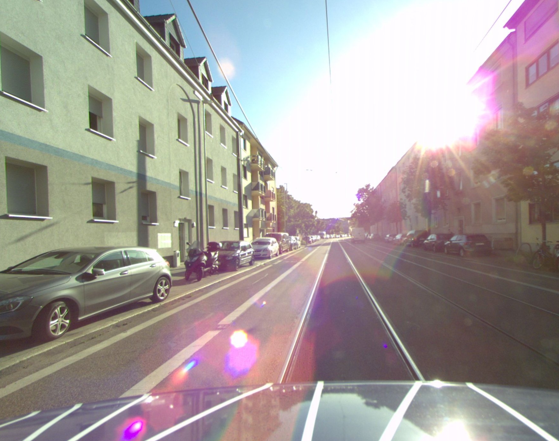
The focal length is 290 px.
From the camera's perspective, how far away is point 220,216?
2160cm

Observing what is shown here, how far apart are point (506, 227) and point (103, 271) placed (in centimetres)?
2201

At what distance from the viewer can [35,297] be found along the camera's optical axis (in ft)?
16.7

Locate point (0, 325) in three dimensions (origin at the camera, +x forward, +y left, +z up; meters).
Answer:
(4.60, 3.82, -1.48)

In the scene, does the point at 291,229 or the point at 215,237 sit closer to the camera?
the point at 215,237

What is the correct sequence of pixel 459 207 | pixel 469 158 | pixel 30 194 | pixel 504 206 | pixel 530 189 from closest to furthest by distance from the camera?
1. pixel 30 194
2. pixel 530 189
3. pixel 504 206
4. pixel 469 158
5. pixel 459 207

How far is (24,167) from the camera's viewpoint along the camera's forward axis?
8.95 metres

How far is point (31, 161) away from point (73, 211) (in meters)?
1.74

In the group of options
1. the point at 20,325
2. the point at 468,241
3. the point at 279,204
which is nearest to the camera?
the point at 20,325

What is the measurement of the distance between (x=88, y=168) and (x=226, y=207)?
12233mm

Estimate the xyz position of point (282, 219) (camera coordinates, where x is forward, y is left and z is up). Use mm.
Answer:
(48842, -901, 163)

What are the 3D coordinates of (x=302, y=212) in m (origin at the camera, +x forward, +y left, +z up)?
(49.99, -4.34, 1.38)

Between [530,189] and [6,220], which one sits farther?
[530,189]

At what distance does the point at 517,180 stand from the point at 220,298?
1310cm

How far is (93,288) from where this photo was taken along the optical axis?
5850 millimetres

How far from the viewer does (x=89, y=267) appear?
608 centimetres

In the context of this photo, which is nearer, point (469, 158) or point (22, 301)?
point (22, 301)

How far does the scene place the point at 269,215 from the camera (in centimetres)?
3573

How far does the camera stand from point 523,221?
15883 millimetres

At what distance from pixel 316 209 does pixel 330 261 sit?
140 feet

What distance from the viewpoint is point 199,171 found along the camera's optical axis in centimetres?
1878

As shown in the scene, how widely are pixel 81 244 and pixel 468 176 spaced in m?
26.5

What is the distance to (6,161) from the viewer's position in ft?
27.8
